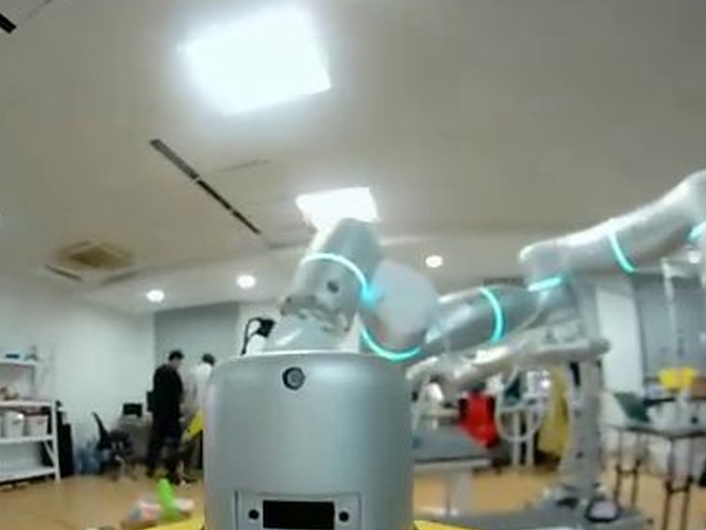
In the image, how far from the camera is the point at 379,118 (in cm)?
242.2

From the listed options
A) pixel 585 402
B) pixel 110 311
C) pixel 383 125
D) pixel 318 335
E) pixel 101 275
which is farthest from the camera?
pixel 110 311

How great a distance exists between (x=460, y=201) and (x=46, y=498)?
4.842m

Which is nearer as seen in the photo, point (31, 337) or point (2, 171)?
point (2, 171)

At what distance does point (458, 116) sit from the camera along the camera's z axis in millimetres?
2396

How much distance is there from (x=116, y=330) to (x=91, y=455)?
1879mm

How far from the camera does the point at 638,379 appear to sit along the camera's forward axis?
4223 millimetres

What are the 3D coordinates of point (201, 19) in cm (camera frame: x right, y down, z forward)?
(-65.3, -120.3, 154.2)

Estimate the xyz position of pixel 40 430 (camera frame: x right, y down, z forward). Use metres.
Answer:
(-3.688, 1.752, 3.363)

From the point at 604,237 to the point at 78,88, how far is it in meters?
2.401

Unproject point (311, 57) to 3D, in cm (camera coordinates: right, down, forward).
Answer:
(-17.6, -103.8, 178.9)

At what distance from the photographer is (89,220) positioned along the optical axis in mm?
3054

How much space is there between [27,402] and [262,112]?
4055 millimetres

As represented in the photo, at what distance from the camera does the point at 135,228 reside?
11.059ft

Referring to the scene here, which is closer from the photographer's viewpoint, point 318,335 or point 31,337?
point 318,335

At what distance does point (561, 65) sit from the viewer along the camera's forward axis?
185.4 cm

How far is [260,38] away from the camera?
5.337 feet

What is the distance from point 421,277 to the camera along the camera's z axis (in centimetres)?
55.6

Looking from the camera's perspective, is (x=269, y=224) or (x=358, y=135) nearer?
(x=358, y=135)

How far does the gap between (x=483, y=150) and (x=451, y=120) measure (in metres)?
0.449

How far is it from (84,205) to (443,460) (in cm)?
322.4

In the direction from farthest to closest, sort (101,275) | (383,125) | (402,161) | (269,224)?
(101,275) > (269,224) > (402,161) > (383,125)

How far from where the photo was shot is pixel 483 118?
94.41 inches
